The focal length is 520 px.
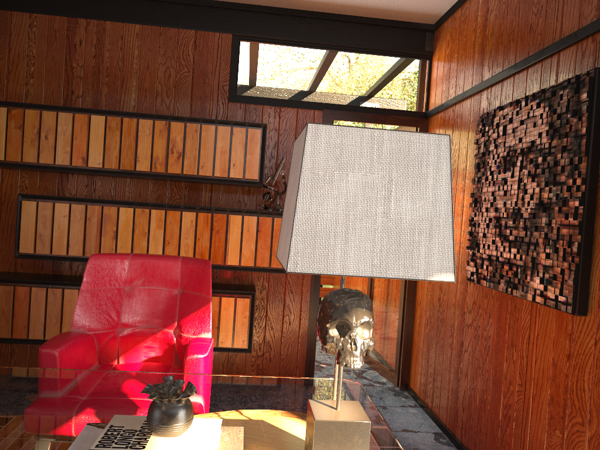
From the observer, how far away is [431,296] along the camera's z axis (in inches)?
132

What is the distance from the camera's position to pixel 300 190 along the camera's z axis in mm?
939

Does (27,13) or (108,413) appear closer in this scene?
(108,413)

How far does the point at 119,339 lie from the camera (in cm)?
236

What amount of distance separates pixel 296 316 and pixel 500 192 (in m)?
1.72

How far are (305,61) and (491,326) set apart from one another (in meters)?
2.12

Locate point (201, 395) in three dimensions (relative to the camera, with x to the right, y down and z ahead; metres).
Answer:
(-0.30, 0.51, 1.56)

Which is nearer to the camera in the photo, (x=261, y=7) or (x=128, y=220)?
(x=128, y=220)

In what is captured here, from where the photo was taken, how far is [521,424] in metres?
2.21

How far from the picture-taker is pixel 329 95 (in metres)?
3.60

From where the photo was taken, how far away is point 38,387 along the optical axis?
5.02ft

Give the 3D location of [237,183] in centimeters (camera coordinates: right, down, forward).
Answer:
(-39, -26, 323)

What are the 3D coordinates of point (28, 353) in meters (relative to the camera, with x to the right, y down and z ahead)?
(-1.79, 0.85, 3.43)

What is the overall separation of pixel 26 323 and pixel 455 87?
9.74 feet

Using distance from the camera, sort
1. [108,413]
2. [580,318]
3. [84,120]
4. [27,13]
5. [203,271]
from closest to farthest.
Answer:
[108,413], [580,318], [203,271], [84,120], [27,13]

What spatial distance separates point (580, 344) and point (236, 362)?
7.50 feet

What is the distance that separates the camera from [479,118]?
2.84 meters

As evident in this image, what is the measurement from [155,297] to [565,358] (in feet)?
5.78

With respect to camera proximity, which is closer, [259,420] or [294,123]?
[259,420]

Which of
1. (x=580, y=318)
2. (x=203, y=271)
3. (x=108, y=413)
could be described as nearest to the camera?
(x=108, y=413)

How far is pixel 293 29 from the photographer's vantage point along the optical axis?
11.6 ft

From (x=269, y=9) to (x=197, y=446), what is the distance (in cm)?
308

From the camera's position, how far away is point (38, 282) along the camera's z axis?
3.14 m
